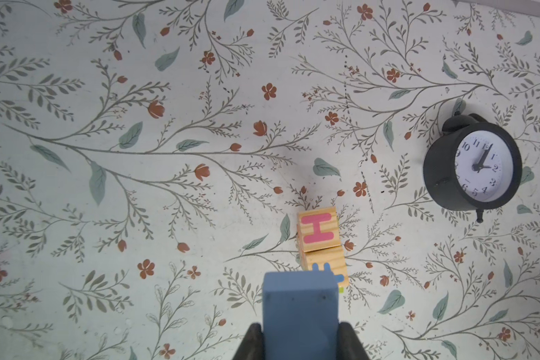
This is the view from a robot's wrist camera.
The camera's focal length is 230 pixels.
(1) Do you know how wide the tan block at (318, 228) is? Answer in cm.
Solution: ~3.2 cm.
